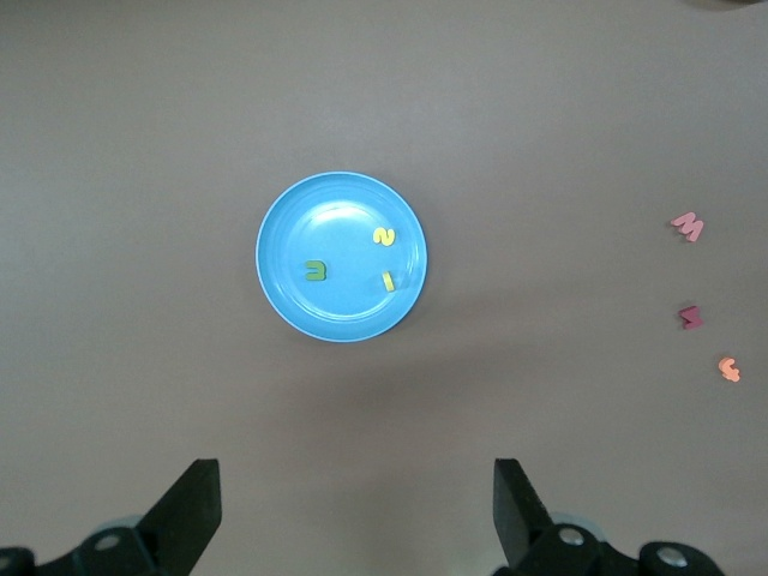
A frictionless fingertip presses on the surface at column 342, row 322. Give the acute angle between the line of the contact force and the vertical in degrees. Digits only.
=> 32
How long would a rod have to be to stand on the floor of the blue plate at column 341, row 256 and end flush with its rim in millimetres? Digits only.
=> 20
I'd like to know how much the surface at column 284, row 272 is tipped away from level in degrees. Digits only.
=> 23
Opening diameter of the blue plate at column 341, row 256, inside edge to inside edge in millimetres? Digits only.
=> 185
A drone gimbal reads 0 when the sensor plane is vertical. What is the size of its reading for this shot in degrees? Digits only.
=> 81
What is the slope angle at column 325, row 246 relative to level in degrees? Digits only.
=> 1
